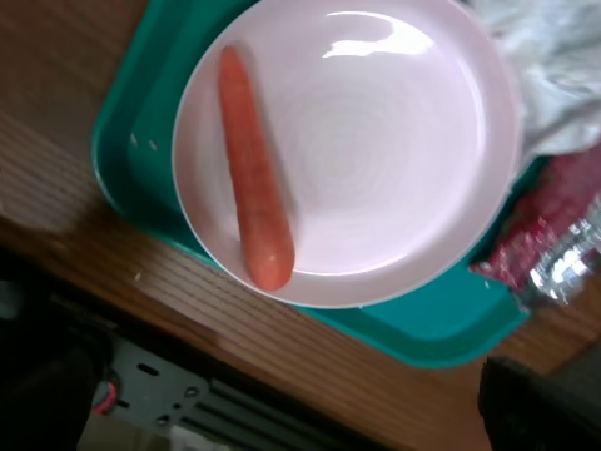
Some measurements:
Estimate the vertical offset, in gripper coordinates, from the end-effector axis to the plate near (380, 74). 2.0 inches up
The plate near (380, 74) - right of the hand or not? yes
